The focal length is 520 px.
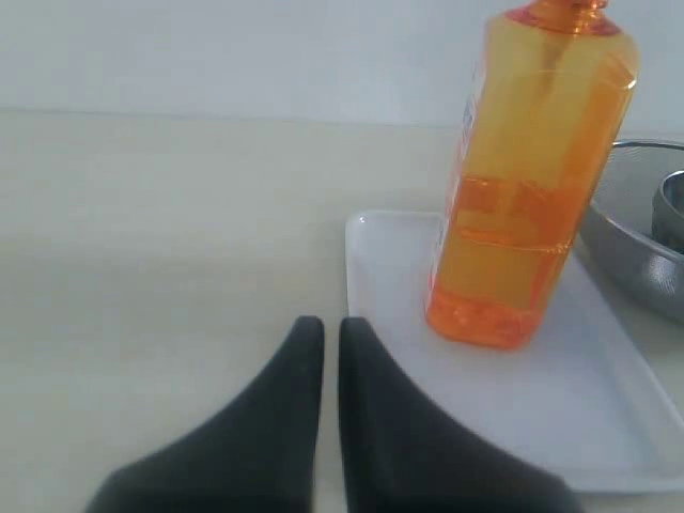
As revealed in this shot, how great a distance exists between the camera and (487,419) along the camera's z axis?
0.303 meters

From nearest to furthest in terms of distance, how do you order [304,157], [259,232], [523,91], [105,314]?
1. [523,91]
2. [105,314]
3. [259,232]
4. [304,157]

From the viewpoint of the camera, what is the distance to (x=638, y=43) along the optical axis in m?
0.622

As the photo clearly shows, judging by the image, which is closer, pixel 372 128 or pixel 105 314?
pixel 105 314

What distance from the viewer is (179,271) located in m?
0.397

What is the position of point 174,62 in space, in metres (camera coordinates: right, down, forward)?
(-0.190, -0.196, 0.611)

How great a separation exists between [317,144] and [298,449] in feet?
1.805

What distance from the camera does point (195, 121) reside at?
2.071 feet

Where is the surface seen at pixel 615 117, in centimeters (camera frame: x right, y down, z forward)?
(13.3, -5.6, 25.6)

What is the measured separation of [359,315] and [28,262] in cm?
24.9

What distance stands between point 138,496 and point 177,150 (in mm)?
547

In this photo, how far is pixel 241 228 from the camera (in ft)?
1.478

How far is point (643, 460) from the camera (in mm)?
286

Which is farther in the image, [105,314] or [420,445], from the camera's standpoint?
[105,314]

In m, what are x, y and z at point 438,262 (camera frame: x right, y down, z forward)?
(0.062, 0.019, 0.329)

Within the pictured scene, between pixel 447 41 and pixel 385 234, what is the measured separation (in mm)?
293

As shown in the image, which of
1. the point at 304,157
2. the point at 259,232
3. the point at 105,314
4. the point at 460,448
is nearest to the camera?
the point at 460,448

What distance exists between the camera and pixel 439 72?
25.11 inches

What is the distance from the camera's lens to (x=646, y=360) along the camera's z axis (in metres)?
0.346

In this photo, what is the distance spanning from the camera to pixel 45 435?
0.281m

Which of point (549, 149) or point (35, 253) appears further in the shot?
point (35, 253)

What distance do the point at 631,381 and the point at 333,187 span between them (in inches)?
11.81

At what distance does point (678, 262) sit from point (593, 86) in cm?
14.3
